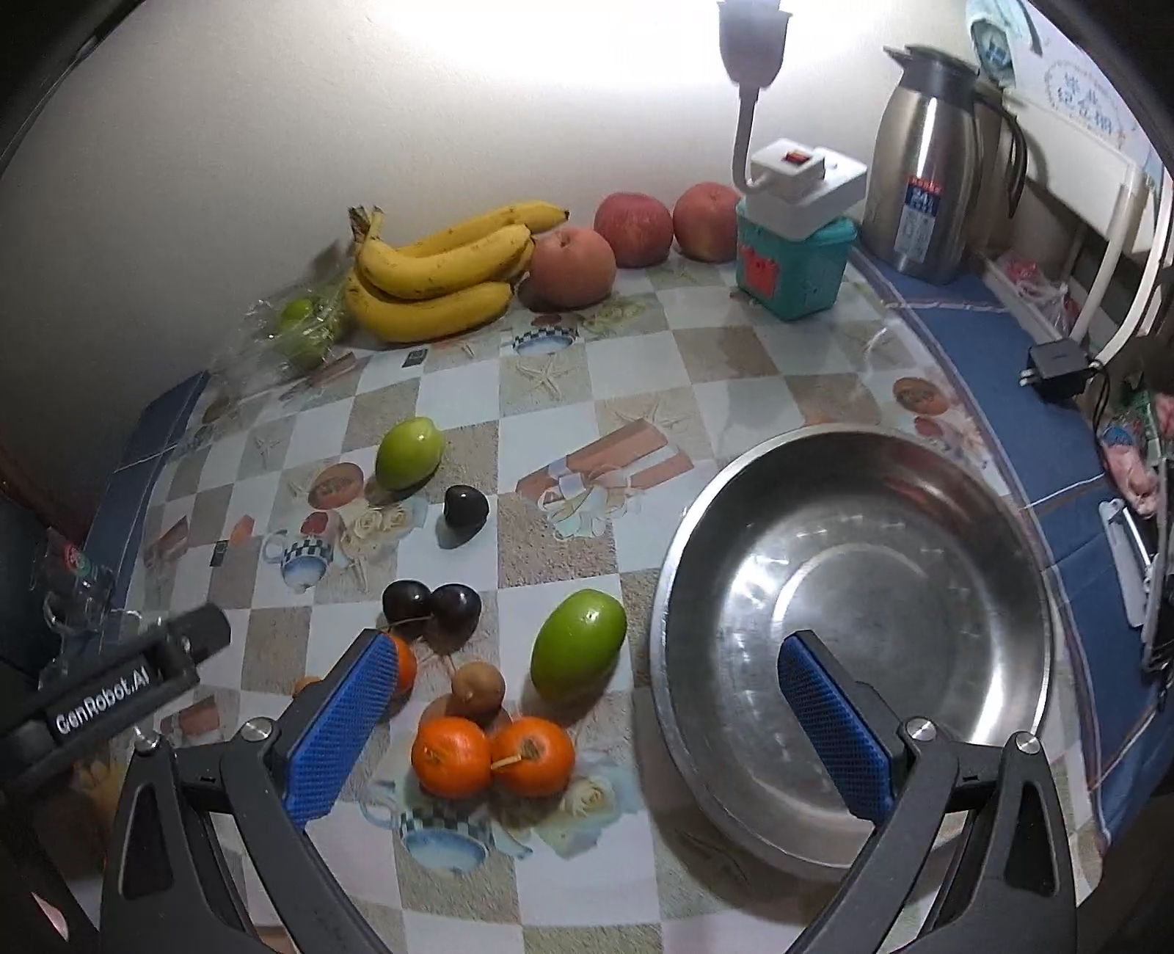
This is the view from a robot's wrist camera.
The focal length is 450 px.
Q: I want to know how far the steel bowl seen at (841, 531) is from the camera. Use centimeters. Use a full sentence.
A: Along the camera's viewing axis, the steel bowl seen at (841, 531) is 22.6 cm out.
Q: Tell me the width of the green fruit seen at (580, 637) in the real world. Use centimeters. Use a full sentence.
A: Side to side, the width of the green fruit seen at (580, 637) is about 3.6 cm.
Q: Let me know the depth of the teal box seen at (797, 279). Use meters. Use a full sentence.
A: The distance between the lens and the teal box seen at (797, 279) is 0.283 m.
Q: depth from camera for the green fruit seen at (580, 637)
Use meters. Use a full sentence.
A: Looking through the camera, the green fruit seen at (580, 637) is about 0.189 m away.
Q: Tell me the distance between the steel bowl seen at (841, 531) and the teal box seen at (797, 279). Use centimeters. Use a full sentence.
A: The steel bowl seen at (841, 531) and the teal box seen at (797, 279) sit about 19.5 cm from each other.
